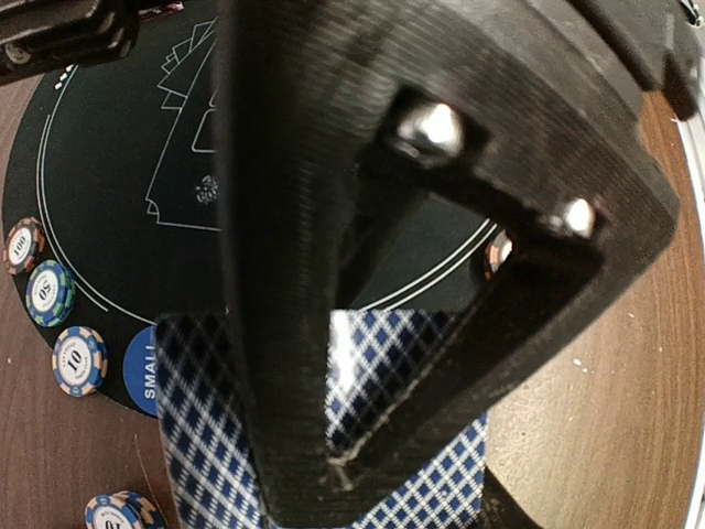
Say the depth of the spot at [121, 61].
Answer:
about 23.1 centimetres
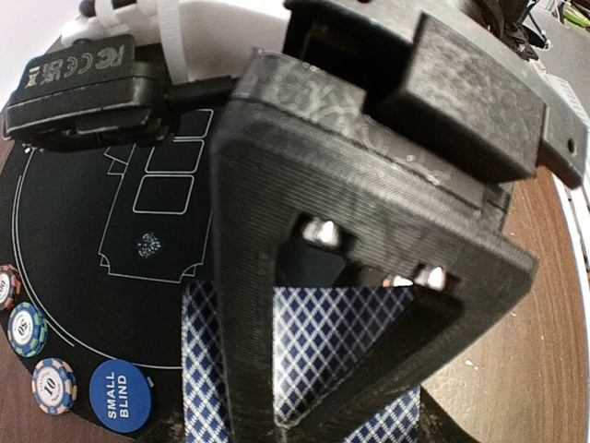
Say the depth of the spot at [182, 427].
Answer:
about 6.1 centimetres
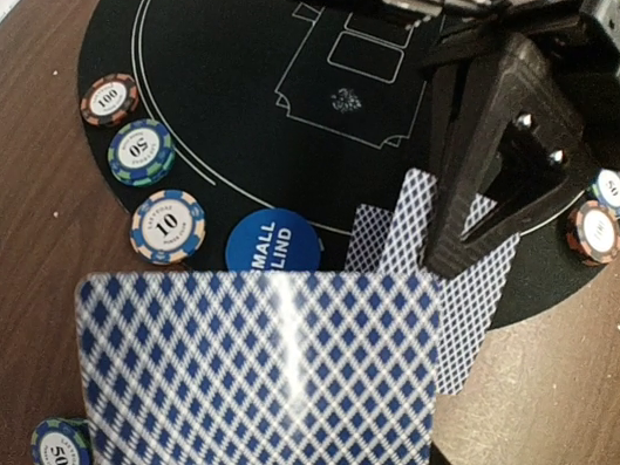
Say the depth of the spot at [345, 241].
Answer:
about 20.7 centimetres
